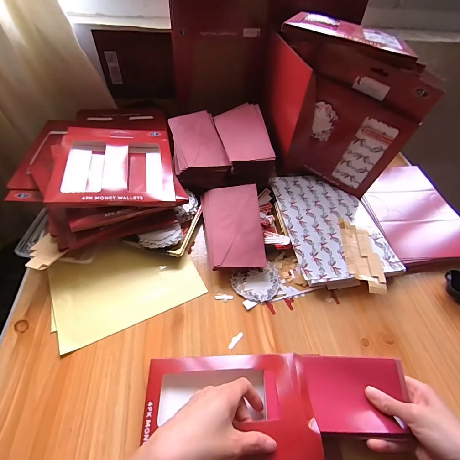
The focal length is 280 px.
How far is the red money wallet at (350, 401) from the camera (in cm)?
35.2
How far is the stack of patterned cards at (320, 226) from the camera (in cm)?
55.8
